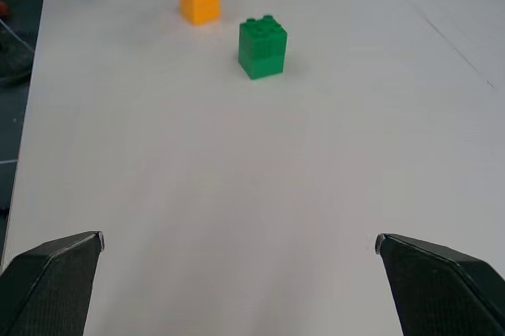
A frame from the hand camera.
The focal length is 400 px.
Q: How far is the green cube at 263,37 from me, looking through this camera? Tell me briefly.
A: The distance between the lens and the green cube at 263,37 is 32 cm.
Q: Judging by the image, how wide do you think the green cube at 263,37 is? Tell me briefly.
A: The true width of the green cube at 263,37 is 4 cm.
